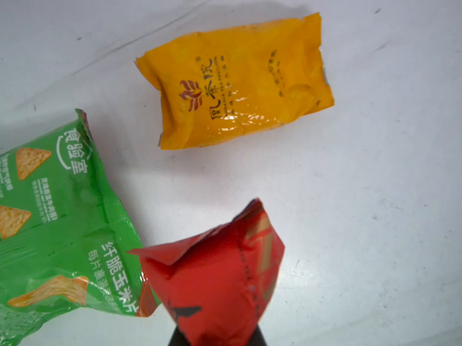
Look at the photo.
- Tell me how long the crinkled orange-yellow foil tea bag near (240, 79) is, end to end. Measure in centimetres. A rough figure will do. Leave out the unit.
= 9
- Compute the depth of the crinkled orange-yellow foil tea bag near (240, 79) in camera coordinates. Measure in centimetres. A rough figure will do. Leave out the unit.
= 10
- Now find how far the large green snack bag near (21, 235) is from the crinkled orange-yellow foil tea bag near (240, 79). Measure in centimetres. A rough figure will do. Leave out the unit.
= 14
